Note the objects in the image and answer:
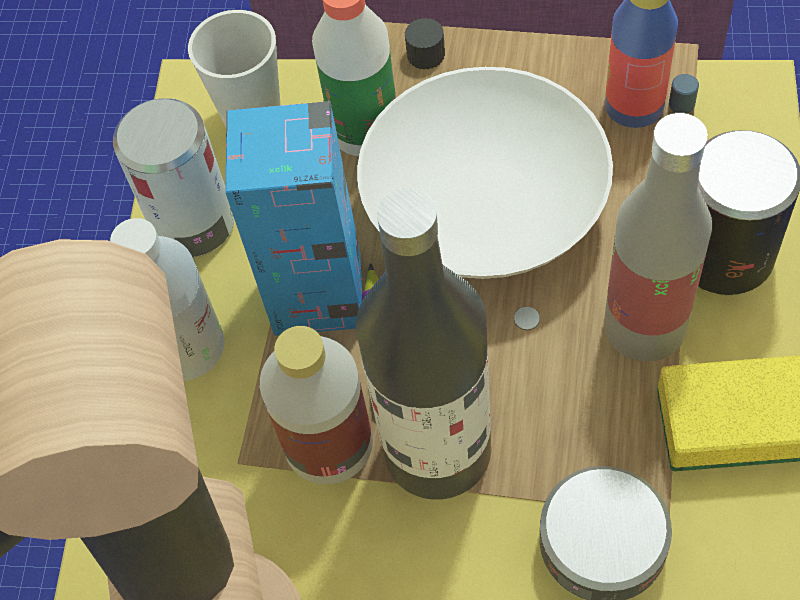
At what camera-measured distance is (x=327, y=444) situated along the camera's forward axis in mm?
841

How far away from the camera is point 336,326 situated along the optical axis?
0.95m

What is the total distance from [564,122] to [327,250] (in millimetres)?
245

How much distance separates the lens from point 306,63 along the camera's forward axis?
3.581 ft

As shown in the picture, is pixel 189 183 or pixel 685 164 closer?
pixel 685 164

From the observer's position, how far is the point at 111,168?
199.2cm

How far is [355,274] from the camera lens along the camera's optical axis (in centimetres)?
91.9

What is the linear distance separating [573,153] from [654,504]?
0.960ft

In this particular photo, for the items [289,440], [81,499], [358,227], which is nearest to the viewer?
[81,499]

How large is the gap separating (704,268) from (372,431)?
0.27 meters

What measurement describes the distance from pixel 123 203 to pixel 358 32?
110.2cm

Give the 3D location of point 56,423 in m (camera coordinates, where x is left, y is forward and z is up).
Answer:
(0.125, 0.469, -0.045)

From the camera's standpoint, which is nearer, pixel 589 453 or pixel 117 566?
pixel 117 566

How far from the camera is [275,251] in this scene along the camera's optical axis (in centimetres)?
85.9

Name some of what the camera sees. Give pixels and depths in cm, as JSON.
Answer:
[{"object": "coin", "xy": [526, 318], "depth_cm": 95.0}, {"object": "can", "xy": [174, 173], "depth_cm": 90.5}]

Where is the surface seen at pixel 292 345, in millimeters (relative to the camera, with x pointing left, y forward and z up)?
(66, 789, -28)

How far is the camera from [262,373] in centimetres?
82.9

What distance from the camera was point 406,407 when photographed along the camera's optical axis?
76.1cm
